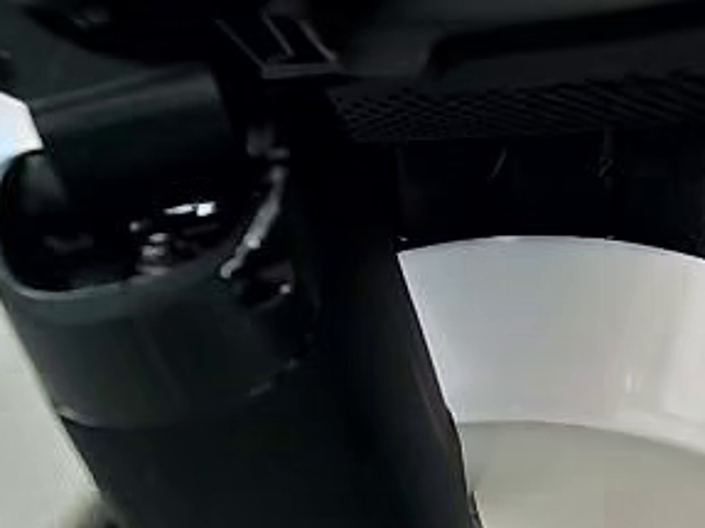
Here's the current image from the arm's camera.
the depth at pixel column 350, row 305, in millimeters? about 63 mm
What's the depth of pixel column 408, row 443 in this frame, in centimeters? about 6.8 cm
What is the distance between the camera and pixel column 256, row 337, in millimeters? about 56 mm
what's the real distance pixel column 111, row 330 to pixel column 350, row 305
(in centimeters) about 1.8 cm
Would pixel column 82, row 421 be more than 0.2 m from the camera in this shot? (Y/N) N
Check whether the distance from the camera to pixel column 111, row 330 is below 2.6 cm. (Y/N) N
